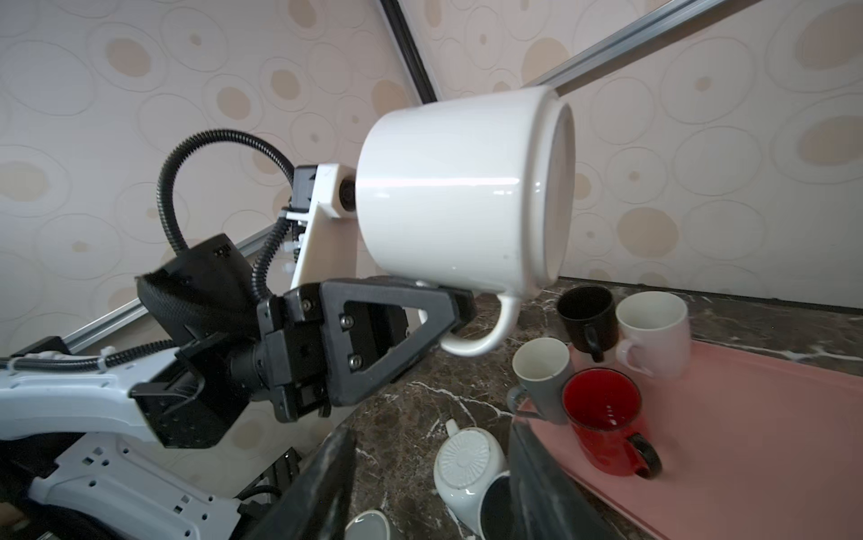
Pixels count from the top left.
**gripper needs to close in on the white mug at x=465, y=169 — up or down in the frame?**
up

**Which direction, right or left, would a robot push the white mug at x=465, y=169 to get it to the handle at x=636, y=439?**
right

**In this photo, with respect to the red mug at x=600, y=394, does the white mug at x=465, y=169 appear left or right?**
left

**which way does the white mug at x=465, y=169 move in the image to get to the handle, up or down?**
down

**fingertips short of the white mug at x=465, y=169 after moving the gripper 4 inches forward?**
no

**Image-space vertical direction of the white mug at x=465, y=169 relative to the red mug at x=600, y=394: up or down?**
up

